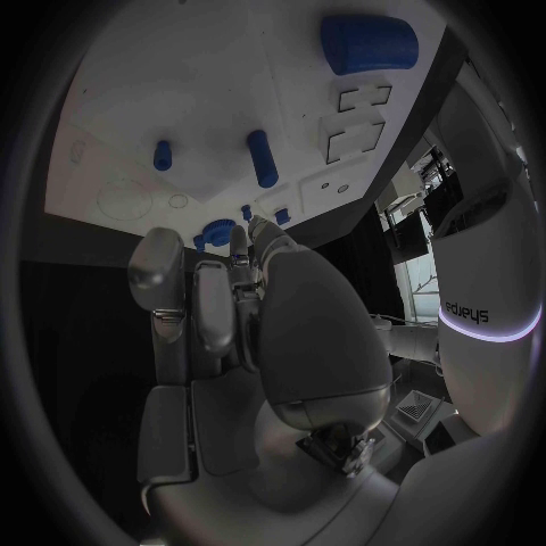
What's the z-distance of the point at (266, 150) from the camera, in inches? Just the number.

3.9

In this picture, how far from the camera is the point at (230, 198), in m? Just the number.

0.188

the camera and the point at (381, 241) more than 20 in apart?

yes

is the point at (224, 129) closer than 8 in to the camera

yes

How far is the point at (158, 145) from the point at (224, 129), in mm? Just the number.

48

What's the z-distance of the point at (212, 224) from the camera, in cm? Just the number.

22.3

